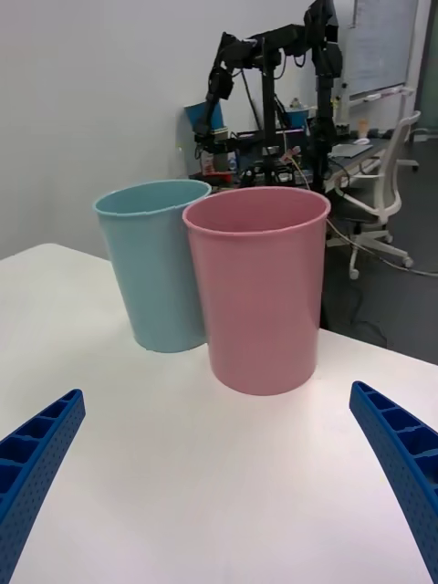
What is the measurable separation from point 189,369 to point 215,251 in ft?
0.699

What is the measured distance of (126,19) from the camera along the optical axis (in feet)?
5.148

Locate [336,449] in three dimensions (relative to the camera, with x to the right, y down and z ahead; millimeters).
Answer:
(128, 164, 378)

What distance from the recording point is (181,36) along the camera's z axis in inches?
71.22

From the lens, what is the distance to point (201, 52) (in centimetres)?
193.5

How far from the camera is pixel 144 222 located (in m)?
0.433

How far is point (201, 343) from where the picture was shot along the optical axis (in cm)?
55.6

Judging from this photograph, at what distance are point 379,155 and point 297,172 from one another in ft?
6.045

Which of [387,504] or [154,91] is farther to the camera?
[154,91]

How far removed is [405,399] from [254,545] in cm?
24.4

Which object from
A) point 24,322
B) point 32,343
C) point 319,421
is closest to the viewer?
point 319,421

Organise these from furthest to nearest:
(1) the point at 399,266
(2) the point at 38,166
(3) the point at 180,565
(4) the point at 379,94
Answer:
(4) the point at 379,94 → (1) the point at 399,266 → (2) the point at 38,166 → (3) the point at 180,565

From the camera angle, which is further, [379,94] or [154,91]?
[379,94]

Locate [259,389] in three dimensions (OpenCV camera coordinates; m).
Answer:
(0.055, 0.118, 0.448)

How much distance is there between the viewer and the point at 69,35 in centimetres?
141.0

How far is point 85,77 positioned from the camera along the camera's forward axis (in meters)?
1.499

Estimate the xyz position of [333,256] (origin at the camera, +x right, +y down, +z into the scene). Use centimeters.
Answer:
(85.5, -27.5, 259.3)

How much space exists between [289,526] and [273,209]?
358 millimetres

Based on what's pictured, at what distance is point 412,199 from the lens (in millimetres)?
3473

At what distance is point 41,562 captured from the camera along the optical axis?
31.4 cm

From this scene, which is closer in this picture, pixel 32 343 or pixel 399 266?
pixel 32 343

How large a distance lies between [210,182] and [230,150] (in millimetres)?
660

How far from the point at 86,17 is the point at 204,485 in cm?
178.6
